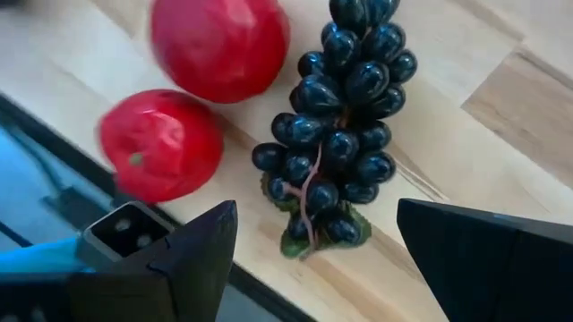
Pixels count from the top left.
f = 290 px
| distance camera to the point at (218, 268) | 3 inches. |
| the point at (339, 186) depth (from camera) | 6 inches. |
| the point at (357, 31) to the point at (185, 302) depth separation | 3 inches. |
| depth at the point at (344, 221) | 6 inches. |
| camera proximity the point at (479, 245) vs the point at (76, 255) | The point at (479, 245). |
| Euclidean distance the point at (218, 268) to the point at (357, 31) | 4 inches. |
